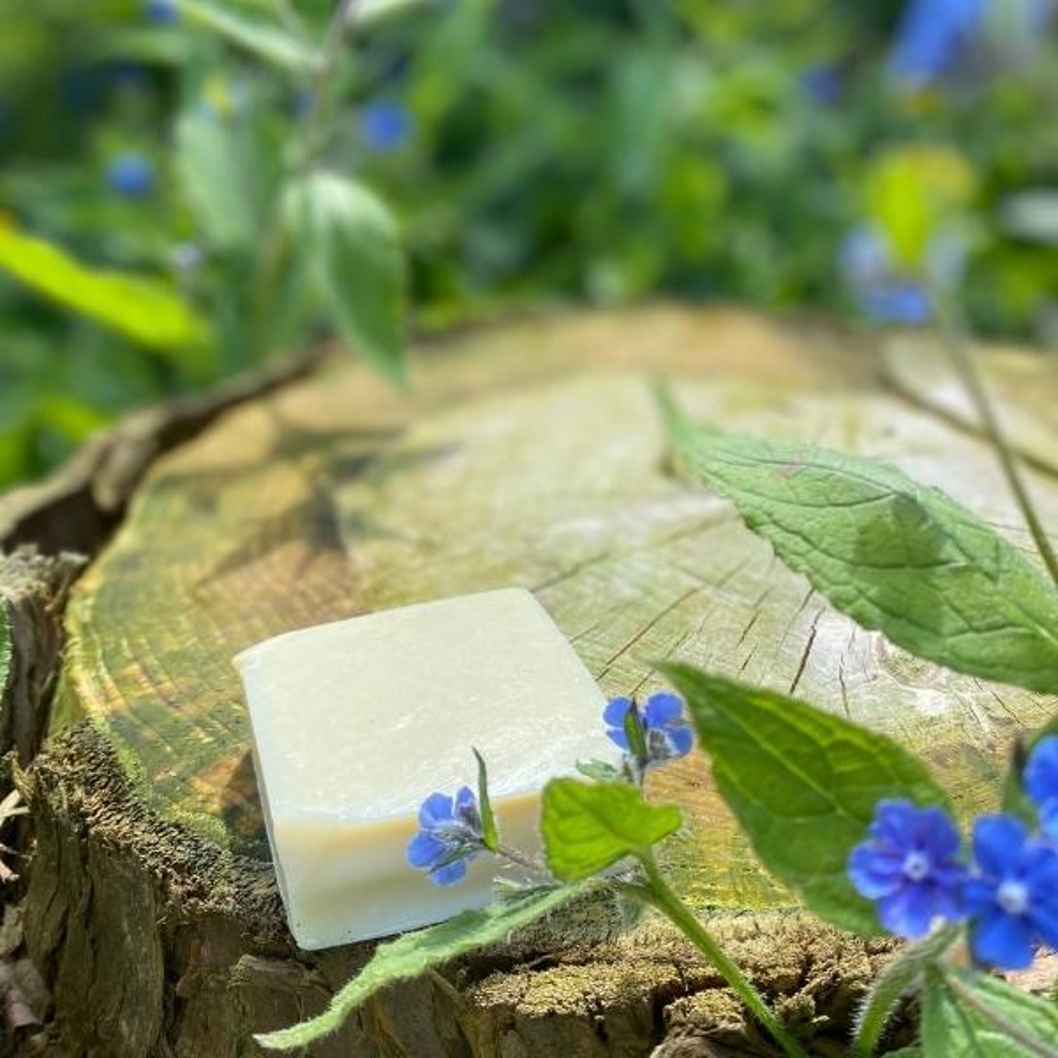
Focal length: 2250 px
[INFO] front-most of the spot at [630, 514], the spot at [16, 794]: spot at [16, 794]
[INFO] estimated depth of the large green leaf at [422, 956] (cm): 33.3
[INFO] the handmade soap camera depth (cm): 37.0
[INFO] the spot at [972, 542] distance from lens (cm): 35.2
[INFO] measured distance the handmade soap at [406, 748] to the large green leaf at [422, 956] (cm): 4.6
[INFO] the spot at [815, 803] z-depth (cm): 32.3
